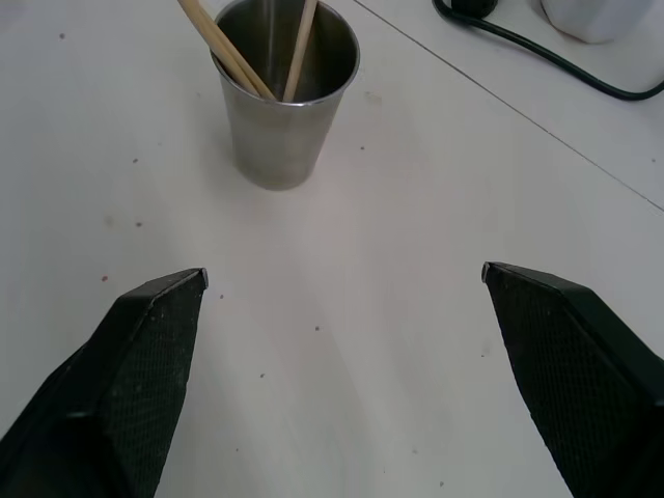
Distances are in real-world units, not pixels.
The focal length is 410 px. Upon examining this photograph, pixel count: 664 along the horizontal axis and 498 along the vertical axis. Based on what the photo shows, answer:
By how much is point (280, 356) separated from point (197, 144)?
13.6 cm

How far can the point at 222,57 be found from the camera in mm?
166

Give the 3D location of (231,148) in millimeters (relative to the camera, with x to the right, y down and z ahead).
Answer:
(-58, -60, 252)

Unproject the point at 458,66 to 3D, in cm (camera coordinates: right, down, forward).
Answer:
(9.9, -13.6, 31.0)

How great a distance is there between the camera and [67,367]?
0.199 ft

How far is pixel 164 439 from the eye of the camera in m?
0.073

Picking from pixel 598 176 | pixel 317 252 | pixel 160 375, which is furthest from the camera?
pixel 598 176

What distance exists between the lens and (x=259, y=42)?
199 millimetres

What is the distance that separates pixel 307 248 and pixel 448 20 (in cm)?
23.0

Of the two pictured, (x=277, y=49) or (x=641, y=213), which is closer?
(x=277, y=49)

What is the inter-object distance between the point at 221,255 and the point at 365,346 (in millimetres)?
93

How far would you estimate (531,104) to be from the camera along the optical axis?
30.8 centimetres

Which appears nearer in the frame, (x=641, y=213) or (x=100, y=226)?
(x=100, y=226)

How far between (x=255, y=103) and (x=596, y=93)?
0.291 metres

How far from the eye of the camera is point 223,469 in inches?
7.42

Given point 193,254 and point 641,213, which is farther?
point 641,213

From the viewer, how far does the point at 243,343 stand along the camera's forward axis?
212 mm

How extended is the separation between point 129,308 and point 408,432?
17.6 centimetres

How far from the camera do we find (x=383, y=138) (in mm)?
270

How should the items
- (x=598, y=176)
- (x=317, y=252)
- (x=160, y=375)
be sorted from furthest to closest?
1. (x=598, y=176)
2. (x=317, y=252)
3. (x=160, y=375)

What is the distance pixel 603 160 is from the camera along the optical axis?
300mm

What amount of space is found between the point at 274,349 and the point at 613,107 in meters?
0.319

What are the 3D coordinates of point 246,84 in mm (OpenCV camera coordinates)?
(-34, -69, 176)
